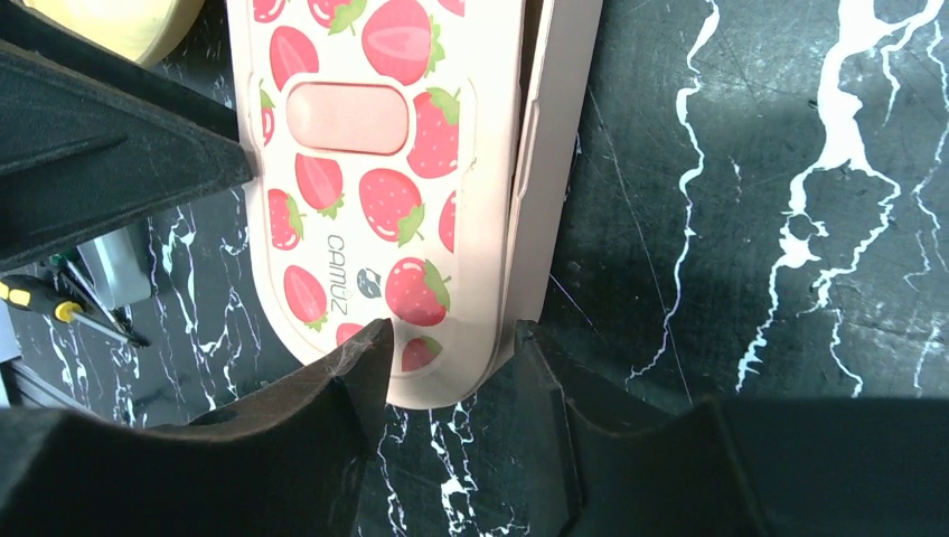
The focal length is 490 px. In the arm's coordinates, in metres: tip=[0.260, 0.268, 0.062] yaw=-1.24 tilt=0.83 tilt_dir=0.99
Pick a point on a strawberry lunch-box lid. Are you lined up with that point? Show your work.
Strawberry lunch-box lid: at (377, 78)
Spot straight below the gripper: (449, 330)
Error right in the picture: about -0.018 m
Error up in the picture: about 0.074 m
Picture right, in the arm's axes = (cos(yaw), sin(yaw)) = (cos(-1.24), sin(-1.24)) = (0.325, -0.946)
Picture up, in the arm's axes = (-sin(yaw), cos(yaw)) = (0.946, 0.325)
Move = error right * picture right + error up * picture up = -0.018 * (0.325, -0.946) + 0.074 * (0.946, 0.325) = (0.064, 0.041) m
Target = tip + move = (0.260, 0.268) + (0.064, 0.041) = (0.324, 0.309) m
Distance to move = sqrt(0.064^2 + 0.041^2) = 0.076 m
Lined up (within 0.02 m)? 0.076 >= 0.02, so no
